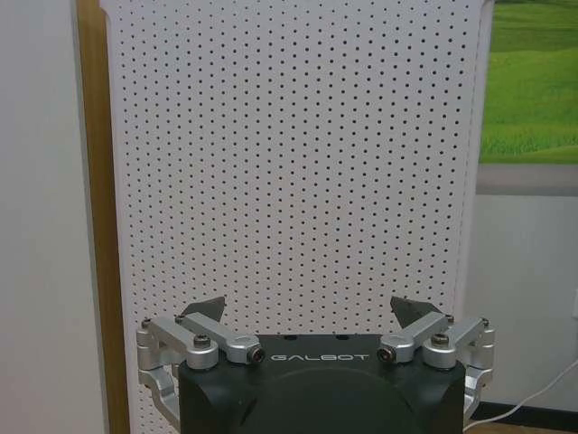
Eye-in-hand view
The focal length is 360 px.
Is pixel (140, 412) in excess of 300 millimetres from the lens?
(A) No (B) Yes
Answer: B
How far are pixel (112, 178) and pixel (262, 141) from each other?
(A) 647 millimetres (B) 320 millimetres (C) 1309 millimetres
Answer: B
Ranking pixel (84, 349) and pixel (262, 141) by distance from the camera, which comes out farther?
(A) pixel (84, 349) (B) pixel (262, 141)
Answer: A
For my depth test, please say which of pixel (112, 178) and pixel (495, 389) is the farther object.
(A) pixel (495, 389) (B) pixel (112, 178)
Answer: A
